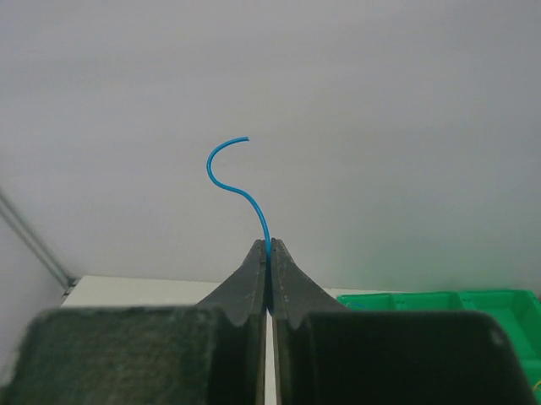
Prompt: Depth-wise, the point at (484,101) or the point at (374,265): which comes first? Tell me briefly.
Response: The point at (484,101) is nearer.

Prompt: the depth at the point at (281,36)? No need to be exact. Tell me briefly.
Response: I'd say 46 cm.

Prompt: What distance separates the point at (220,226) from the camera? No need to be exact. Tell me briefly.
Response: Roughly 71 cm.

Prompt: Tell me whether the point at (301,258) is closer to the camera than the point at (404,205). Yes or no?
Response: no

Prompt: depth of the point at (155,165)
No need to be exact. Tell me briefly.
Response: Looks like 64 cm.

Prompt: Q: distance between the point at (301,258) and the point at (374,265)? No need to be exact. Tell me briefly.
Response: approx 16 cm

